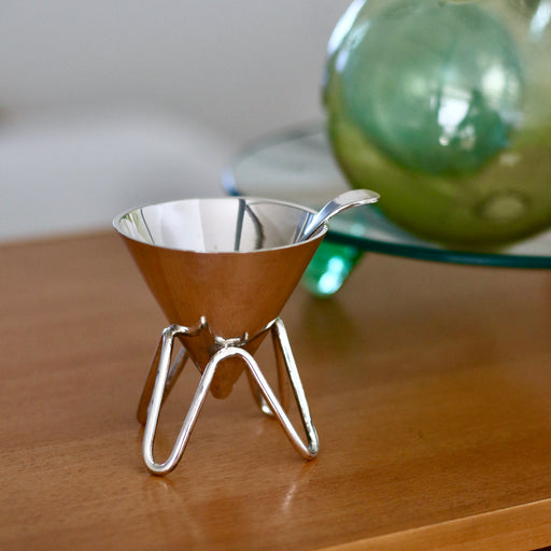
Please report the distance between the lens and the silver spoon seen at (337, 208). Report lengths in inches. 13.5
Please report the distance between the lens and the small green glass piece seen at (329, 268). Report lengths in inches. 19.4
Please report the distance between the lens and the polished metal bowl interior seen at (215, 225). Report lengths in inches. 14.3
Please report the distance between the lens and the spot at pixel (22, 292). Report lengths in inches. 19.7
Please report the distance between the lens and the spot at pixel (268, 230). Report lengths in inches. 14.2
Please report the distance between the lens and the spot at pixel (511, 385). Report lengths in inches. 16.4
